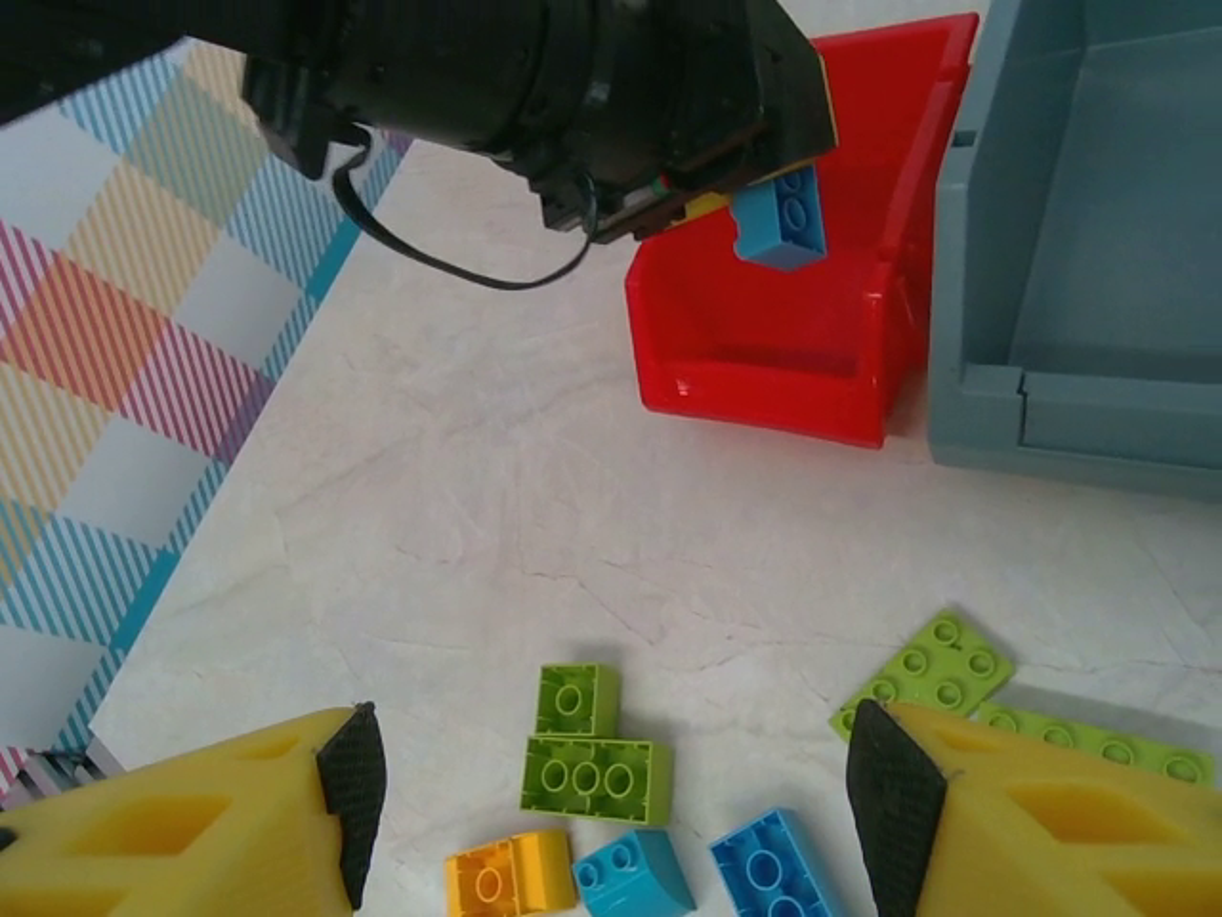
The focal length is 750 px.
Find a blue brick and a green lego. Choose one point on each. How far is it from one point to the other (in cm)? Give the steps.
Blue brick: pixel (634, 877), depth ≈ 28.3 cm
Green lego: pixel (587, 778), depth ≈ 32.3 cm
Offset in the image plane ≈ 2.8 cm
Depth offset = 32.3 − 28.3 = 4.0 cm
Distance = √(offset in the image plane² + depth offset²) = √(2.8² + 4.0²) = 4.9 cm
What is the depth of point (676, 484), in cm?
38.1
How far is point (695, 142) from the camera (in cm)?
22.5
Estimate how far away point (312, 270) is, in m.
0.702
